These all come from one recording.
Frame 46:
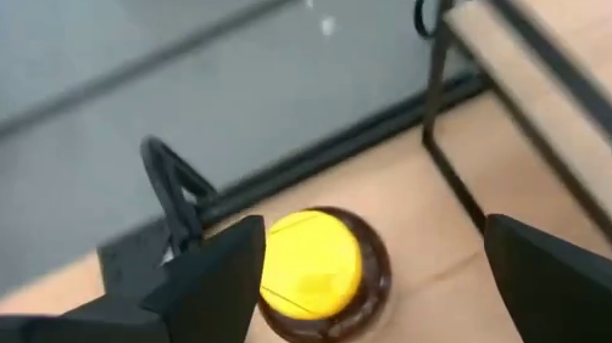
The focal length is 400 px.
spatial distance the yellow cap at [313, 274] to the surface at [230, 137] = 120 centimeters
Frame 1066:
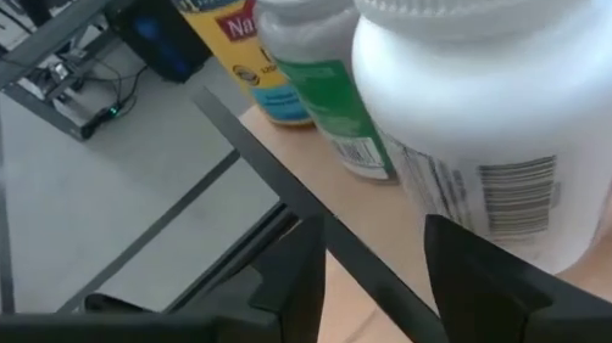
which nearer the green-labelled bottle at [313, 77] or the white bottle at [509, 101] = The white bottle
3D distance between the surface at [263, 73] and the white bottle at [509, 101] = 13 centimeters
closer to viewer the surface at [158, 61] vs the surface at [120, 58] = The surface at [158, 61]
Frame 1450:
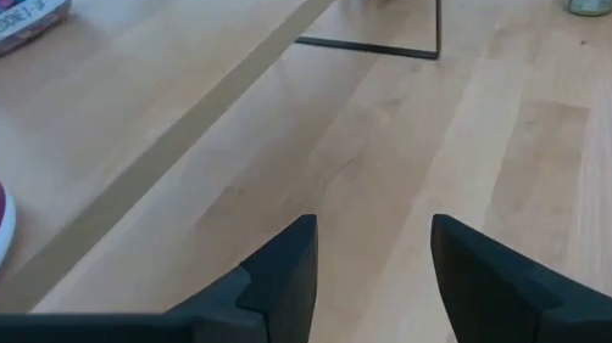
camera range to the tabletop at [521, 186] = 25 centimeters
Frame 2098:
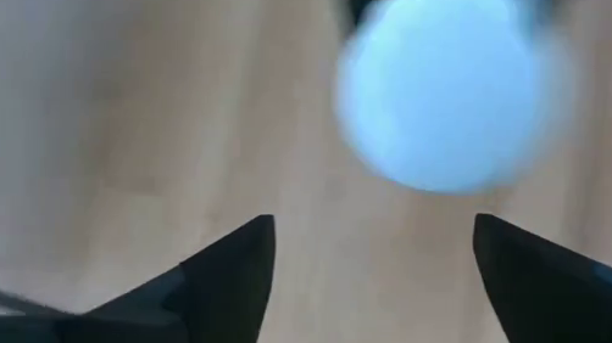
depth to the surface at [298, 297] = 27 centimeters
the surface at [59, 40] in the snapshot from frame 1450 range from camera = 20 centimeters
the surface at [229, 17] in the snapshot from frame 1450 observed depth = 18 centimeters
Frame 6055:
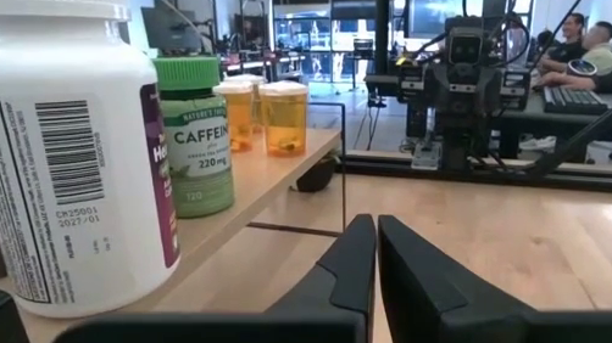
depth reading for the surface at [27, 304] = 16 centimeters
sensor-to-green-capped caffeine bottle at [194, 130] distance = 23 centimeters
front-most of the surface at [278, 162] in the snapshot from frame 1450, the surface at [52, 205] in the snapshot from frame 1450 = The surface at [52, 205] in the snapshot from frame 1450
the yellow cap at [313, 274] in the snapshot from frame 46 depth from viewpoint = 16 centimeters
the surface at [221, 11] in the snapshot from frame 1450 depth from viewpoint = 19 centimeters
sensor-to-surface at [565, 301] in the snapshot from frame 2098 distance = 7 centimeters
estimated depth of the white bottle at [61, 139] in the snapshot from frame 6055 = 14 centimeters
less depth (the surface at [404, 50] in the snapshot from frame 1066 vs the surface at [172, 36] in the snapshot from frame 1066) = The surface at [404, 50] in the snapshot from frame 1066
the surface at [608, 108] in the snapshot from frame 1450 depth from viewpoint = 28 centimeters
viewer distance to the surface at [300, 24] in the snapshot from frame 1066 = 12 centimeters
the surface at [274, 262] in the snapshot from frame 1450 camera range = 8 centimeters
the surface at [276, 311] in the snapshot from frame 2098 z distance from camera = 27 centimeters
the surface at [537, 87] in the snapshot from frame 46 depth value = 16 centimeters
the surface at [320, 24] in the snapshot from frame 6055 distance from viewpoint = 464 centimeters
